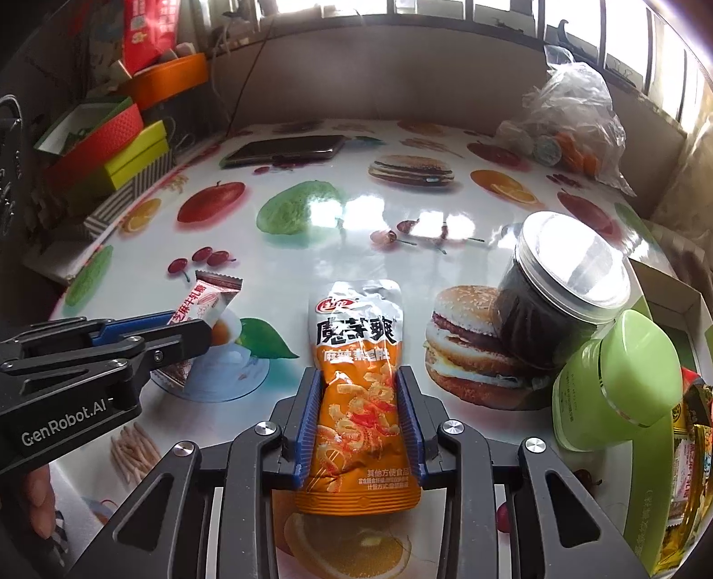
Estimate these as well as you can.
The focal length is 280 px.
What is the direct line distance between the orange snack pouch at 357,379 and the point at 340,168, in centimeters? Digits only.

25.0

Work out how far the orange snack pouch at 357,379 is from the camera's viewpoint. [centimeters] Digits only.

11.3

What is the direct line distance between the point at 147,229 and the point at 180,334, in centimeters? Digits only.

23.1

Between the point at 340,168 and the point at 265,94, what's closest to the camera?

point at 340,168

